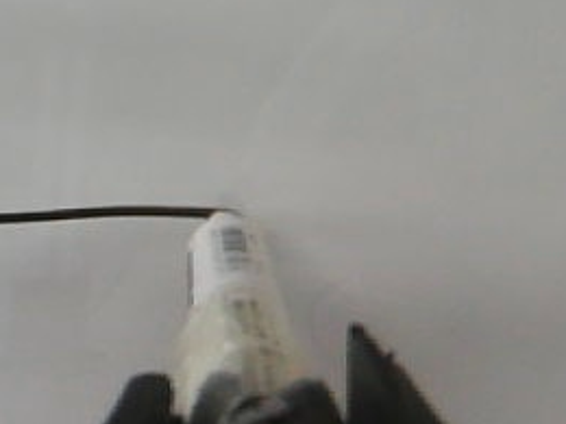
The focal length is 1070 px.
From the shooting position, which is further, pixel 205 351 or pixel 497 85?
pixel 497 85

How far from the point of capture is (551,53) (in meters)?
0.187

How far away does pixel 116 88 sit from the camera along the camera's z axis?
0.210 metres

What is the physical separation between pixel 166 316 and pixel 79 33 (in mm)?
67

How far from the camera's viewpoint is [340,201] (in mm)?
212

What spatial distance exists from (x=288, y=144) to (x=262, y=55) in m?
0.019

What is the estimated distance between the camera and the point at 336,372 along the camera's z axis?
233 mm

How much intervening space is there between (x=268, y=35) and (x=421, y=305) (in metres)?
0.064

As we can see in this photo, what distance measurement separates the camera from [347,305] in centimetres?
22.4

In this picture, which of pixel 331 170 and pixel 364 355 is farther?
pixel 331 170

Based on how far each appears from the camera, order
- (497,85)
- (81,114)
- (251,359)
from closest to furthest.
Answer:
(251,359)
(497,85)
(81,114)

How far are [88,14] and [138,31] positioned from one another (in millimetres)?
10

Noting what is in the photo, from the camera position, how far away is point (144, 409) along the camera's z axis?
0.101 metres

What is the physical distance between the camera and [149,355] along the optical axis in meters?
0.243

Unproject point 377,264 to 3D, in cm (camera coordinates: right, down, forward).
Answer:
(1.9, 1.0, 21.7)

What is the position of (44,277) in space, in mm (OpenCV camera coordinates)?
(-53, 14, 238)

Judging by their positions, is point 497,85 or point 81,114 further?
point 81,114

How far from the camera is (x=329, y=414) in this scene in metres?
0.102

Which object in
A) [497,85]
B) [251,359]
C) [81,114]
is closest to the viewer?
[251,359]

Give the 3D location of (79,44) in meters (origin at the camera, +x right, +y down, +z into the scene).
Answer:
(-0.040, -0.033, 0.207)

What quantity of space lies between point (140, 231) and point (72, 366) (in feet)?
0.141

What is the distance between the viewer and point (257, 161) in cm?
21.1
